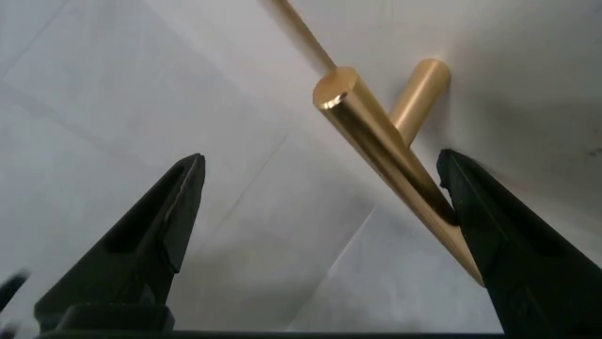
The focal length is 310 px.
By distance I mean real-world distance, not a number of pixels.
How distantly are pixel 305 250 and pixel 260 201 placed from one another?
215 mm

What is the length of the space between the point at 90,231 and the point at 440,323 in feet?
2.248

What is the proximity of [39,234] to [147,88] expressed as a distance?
11.73 inches

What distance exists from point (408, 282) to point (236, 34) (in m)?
0.626

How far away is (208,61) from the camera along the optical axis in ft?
1.639

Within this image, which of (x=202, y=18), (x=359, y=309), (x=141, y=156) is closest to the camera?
(x=202, y=18)

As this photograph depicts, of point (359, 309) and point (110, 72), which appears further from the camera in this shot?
point (359, 309)

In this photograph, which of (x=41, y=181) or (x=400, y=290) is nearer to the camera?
(x=41, y=181)

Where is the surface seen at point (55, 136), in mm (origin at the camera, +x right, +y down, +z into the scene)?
(-365, -50, 453)

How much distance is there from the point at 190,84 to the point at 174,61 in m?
0.041

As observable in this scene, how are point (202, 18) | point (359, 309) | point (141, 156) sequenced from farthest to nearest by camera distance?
point (359, 309)
point (141, 156)
point (202, 18)

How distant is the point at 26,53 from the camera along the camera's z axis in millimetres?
402

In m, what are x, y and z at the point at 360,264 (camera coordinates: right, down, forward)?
(0.156, 0.246, 0.799)

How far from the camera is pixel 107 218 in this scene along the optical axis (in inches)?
21.03

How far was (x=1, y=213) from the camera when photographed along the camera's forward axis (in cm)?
46.1

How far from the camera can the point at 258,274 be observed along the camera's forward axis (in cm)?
74.8

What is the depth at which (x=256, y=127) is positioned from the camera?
0.586 m

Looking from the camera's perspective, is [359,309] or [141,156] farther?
[359,309]

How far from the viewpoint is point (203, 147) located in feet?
1.845

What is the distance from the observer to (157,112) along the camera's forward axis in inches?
19.80

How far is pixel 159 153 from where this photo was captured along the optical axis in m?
0.533

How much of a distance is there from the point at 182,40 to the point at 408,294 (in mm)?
674

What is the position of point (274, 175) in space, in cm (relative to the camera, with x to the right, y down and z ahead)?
(-5.7, 1.3, 66.4)
